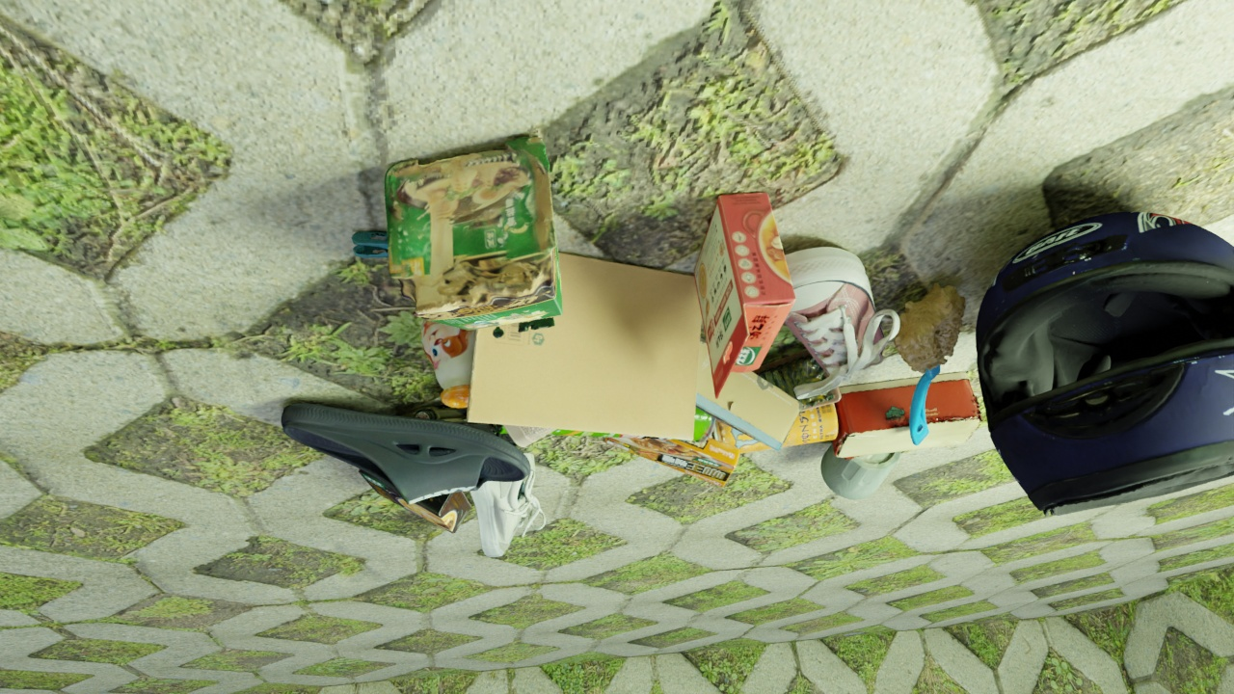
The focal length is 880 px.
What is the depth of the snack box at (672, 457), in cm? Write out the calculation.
Edges: (603, 437), (726, 482)
Actual size across the view ≈ 15.4 cm
Size in the image = √((726 − 603)² + (482 − 437)²) = 131 px
Depth = focal length × actual size / size in the image = 880 × 15.4 / 131 = 103.5 cm
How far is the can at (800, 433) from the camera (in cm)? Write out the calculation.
Edges: (735, 441), (838, 420)
Actual size across the view ≈ 12.6 cm
Size in the image = √((838 − 735)² + (441 − 420)²) = 105 px
Depth = focal length × actual size / size in the image = 880 × 12.6 / 105 = 105.6 cm
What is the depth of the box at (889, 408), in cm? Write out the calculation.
Edges: (838, 423), (979, 407)
Actual size across the view ≈ 17.2 cm
Size in the image = √((979 − 838)² + (423 − 407)²) = 142 px
Depth = focal length × actual size / size in the image = 880 × 17.2 / 142 = 106.6 cm
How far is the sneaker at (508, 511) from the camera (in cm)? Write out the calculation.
Edges: (529, 453), (488, 556)
Actual size across the view ≈ 14.5 cm
Size in the image = √((529 − 488)² + (556 − 453)²) = 111 px
Depth = focal length × actual size / size in the image = 880 × 14.5 / 111 = 115.0 cm
